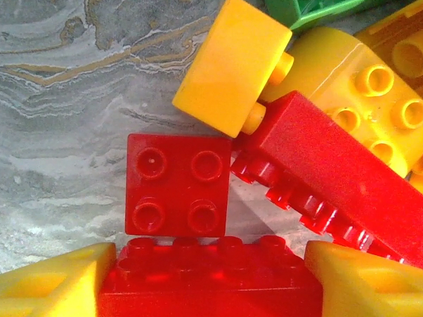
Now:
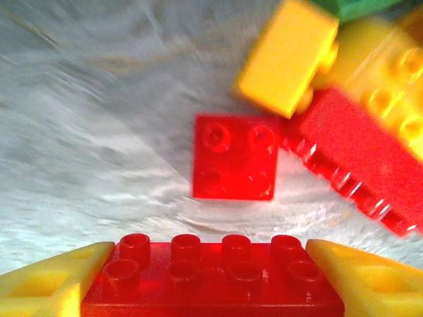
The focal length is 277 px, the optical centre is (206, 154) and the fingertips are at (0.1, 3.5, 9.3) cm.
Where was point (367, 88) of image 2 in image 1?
[331, 106]
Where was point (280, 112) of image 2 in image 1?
[225, 129]
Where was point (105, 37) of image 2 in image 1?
[29, 42]
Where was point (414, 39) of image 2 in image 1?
[379, 55]
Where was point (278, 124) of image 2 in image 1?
[226, 145]
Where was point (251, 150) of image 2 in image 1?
[195, 175]
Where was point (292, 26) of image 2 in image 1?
[237, 27]
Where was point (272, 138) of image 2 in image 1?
[220, 163]
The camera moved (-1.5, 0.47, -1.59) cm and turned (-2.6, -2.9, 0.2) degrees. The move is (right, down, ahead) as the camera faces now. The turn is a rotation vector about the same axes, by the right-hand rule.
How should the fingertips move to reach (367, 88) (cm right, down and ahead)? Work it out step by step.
Same point in image 1: (331, 106)
Lens distortion: small, but there's too little parallax to triangulate reliably
Depth by eye ~ 9.6 cm
Right of the camera = (x - centre x) * depth / focal length = (367 - 206) * 9.6 / 277 = 5.6 cm
Down from the camera = (y - centre y) * depth / focal length = (88 - 154) * 9.6 / 277 = -2.3 cm
Offset = (right, down, depth) - fingertips = (5.6, -2.3, 9.6) - (0.1, 3.5, 9.3) = (5.5, -5.8, 0.3) cm
If I closed now, would that point be between the fingertips? no
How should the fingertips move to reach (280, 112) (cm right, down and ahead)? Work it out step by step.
Same point in image 1: (225, 129)
Lens distortion: small
With the camera's turn undone = (225, 129) rotated by (2.6, 2.9, -0.2) degrees = (239, 116)
Parallax in x = 239 - 280 = -41 px
Pixels from centre = 239 - 206 = 33 px
Depth = (focal length * move right - pixels from centre * move ahead) / parallax = (277 * (-1.5) - 33 * (-1.59)) / (-41) = (-415.5 - (-52.47)) / (-41) = -363.03 / (-41) = 8.9 cm
Right of the camera = (x - centre x) * depth / focal length = (280 - 206) * 8.9 / 277 = 2.4 cm
Down from the camera = (y - centre y) * depth / focal length = (112 - 154) * 8.9 / 277 = -1.3 cm
Offset = (right, down, depth) - fingertips = (2.4, -1.3, 8.9) - (0.1, 3.5, 9.3) = (2.3, -4.8, -0.4) cm
If I closed now, would that point be between the fingertips? no
